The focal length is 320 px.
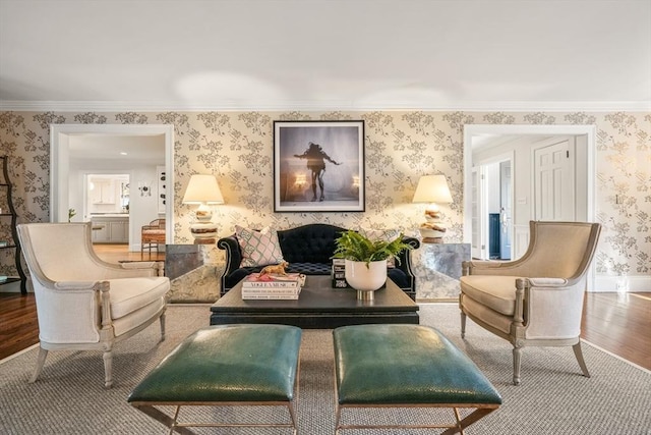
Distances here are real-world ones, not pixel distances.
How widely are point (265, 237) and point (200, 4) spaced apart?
2061 millimetres

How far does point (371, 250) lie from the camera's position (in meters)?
1.93

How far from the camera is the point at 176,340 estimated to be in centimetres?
243

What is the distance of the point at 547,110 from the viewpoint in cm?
399

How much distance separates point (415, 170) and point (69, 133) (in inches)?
171

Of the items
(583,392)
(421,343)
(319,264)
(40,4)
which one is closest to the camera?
(421,343)

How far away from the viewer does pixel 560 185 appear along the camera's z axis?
446 centimetres

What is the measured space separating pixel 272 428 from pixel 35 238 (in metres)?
1.86

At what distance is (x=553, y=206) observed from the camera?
4613 millimetres

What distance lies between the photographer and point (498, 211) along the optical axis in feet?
23.5

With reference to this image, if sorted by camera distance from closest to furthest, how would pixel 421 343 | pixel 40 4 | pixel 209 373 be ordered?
1. pixel 209 373
2. pixel 421 343
3. pixel 40 4

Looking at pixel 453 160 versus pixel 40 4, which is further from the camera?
pixel 453 160

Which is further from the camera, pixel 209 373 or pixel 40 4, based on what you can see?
pixel 40 4

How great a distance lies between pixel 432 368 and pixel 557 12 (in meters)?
2.61

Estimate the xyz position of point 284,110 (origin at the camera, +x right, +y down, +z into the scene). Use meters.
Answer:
(-0.51, -1.32, 3.98)

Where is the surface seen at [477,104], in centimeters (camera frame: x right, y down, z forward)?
(187, -139, 395)

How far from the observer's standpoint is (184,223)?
400 centimetres

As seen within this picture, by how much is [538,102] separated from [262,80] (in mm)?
3319

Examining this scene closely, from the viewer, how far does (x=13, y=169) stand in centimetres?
393

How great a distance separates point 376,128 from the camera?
13.1ft

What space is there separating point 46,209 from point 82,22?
2650 mm

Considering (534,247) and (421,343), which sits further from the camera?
(534,247)

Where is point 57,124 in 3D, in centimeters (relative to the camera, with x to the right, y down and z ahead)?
(-329, -114, 394)
